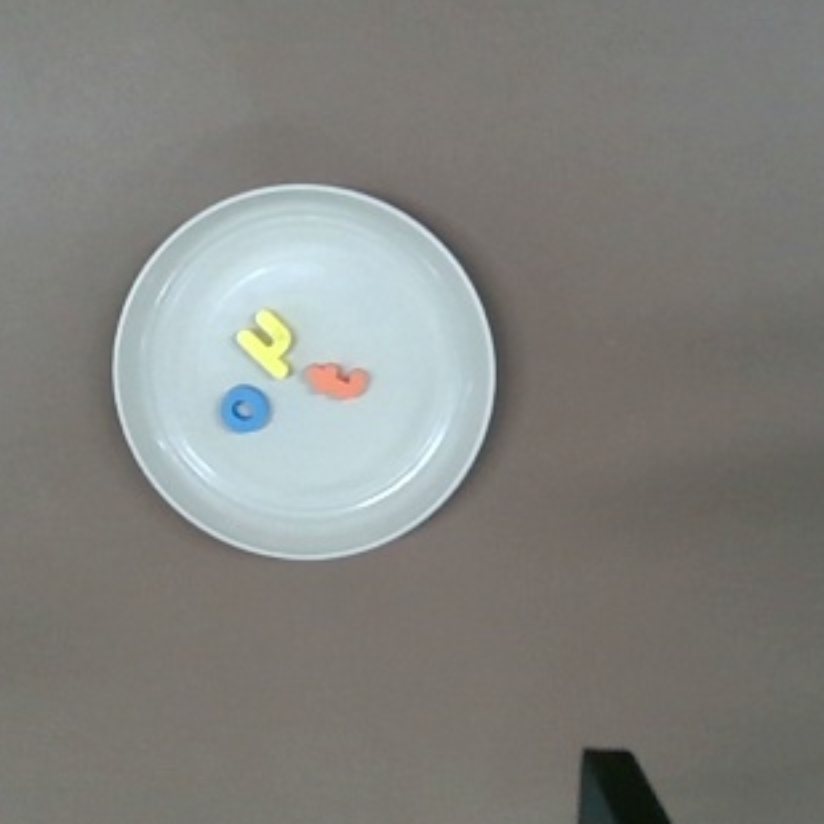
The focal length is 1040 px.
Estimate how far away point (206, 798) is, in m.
0.619
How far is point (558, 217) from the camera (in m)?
0.538
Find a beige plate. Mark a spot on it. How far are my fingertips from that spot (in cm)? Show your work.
Where the fingertips would meet: pixel (285, 771), depth: about 16.4 cm
Beige plate: pixel (414, 476), depth: about 55.8 cm
Forward = object depth - fingertip depth = 55.8 - 16.4 = 39.4 cm
Right of the fingertips: about 4.4 cm
Down from the fingertips: about -1.7 cm
Total distance = sqrt(forward^2 + right^2 + down^2) = sqrt(39.4^2 + 4.4^2 + (-1.7)^2) = 39.7 cm
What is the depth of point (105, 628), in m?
0.598
